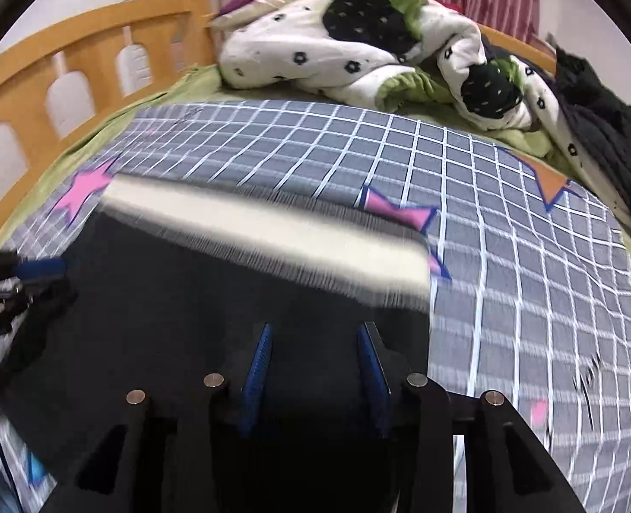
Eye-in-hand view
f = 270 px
[request] Does the gap between the lens and the surface at x=218, y=198 exceed 12 cm? Return a boolean.
[reply] True
[request] Does the gap between the lens and the surface at x=477, y=111 exceed 20 cm? Return a boolean.
[reply] True
[request] Does the gap between the lens and the surface at x=309, y=169 exceed 60 cm? Return a boolean.
[reply] False
[request] Does the gap between the lens and the surface at x=326, y=389 exceed 5 cm? Return a boolean.
[reply] True
[request] Does the gap between the lens and the surface at x=415, y=140 exceed 20 cm? Return a boolean.
[reply] True
